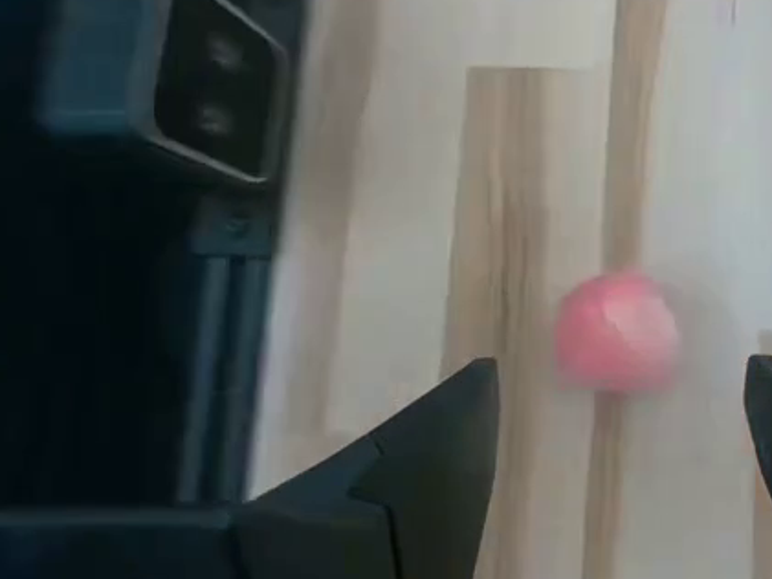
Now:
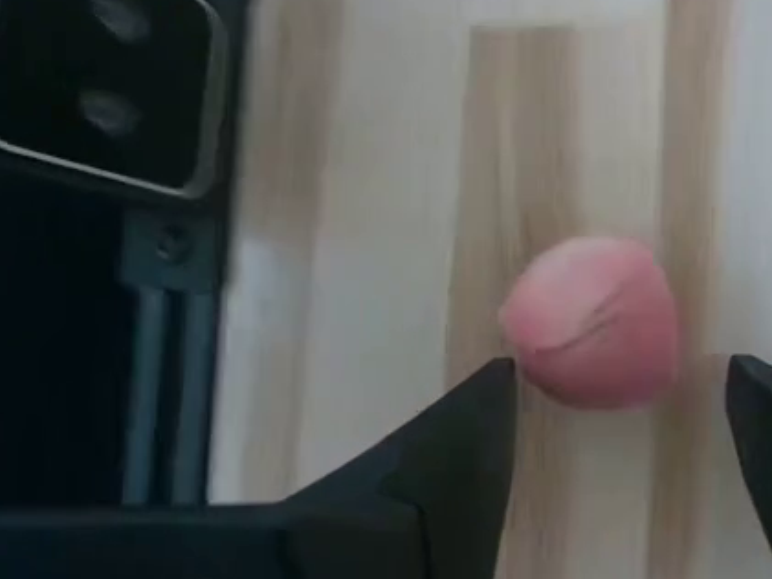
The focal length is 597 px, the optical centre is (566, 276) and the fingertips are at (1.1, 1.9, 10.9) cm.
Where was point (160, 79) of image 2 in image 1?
[245, 95]
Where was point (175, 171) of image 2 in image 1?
[251, 163]
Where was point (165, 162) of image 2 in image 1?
[245, 156]
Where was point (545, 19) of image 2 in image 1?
[526, 65]
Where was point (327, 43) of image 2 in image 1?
[360, 72]
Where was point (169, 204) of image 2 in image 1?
[245, 187]
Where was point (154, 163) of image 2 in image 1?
[238, 157]
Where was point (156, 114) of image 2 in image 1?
[241, 119]
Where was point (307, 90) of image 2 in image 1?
[344, 106]
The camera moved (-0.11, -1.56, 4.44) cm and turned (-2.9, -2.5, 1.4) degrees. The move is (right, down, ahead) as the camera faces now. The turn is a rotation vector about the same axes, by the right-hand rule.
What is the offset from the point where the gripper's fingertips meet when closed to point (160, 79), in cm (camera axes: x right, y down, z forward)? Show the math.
In image 1: (245, 95)
Lens distortion: small
Without the rotation = (245, 95) rotated by (2.9, 2.5, -1.4) degrees = (268, 74)
Parallax in x = 268 - 160 = 108 px
Pixels from centre = 268 - 566 = -298 px
Depth = (focal length × move right - pixels from centre × move ahead) / parallax = (597 × (-0.11) - (-298) × 4.44) / 108 = (-65.67 - (-1323.12)) / 108 = 1257.45 / 108 = 11.6 cm
Right of the camera = (x - centre x) × depth / focal length = (160 - 566) × 11.6 / 597 = -7.9 cm
Down from the camera = (y - centre y) × depth / focal length = (79 - 276) × 11.6 / 597 = -3.8 cm
From the fingertips = (right, down, depth) - fingertips = (-7.9, -3.8, 11.6) - (1.1, 1.9, 10.9) = (-9.0, -5.7, 0.7) cm
If I closed now, would that point be between the fingertips? no
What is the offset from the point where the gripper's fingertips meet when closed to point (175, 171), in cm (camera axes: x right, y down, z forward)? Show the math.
In image 1: (251, 163)
Lens distortion: small
Without the rotation = (251, 163) rotated by (2.9, 2.5, -1.4) degrees = (278, 142)
Parallax in x = 278 - 175 = 103 px
Pixels from centre = 278 - 566 = -288 px
Depth = (focal length × move right - pixels from centre × move ahead) / parallax = (597 × (-0.11) - (-288) × 4.44) / 103 = (-65.67 - (-1278.72)) / 103 = 1213.05 / 103 = 11.8 cm
Right of the camera = (x - centre x) × depth / focal length = (175 - 566) × 11.8 / 597 = -7.7 cm
Down from the camera = (y - centre y) × depth / focal length = (171 - 276) × 11.8 / 597 = -2.1 cm
From the fingertips = (right, down, depth) - fingertips = (-7.7, -2.1, 11.8) - (1.1, 1.9, 10.9) = (-8.8, -4.0, 0.9) cm
If I closed now, would that point be between the fingertips? no
